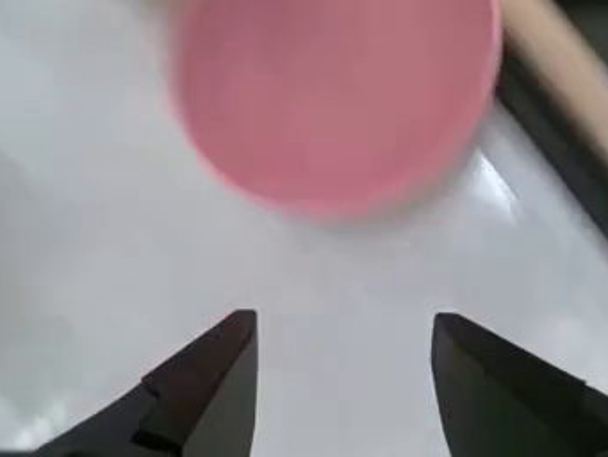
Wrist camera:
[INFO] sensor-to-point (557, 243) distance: 287mm
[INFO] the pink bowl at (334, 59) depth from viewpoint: 325mm
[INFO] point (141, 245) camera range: 370mm
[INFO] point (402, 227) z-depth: 315mm
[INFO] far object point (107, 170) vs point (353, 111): point (107, 170)
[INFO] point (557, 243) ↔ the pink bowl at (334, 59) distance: 153mm
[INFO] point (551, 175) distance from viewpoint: 291mm
